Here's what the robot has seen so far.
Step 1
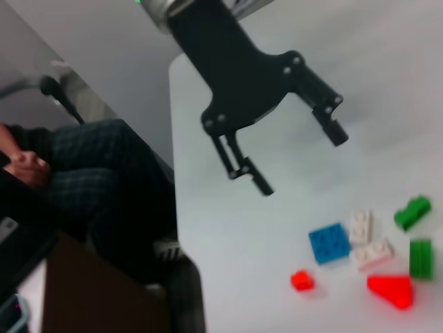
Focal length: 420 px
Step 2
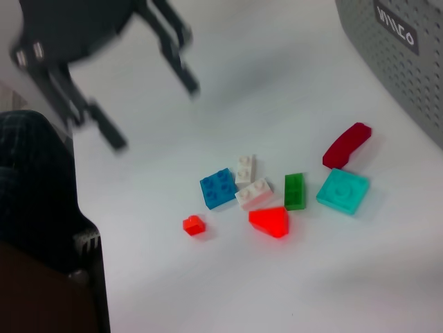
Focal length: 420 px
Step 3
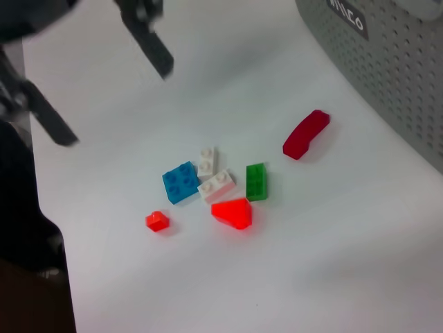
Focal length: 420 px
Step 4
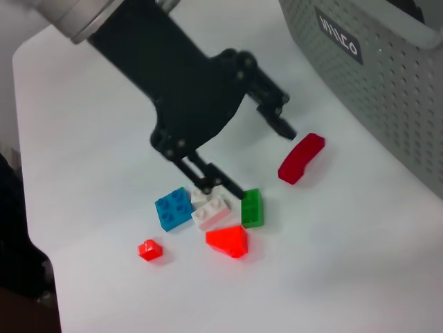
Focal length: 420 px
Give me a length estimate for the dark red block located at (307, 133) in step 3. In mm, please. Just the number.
50
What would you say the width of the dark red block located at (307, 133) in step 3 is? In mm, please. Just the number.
18
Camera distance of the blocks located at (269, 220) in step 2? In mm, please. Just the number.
351
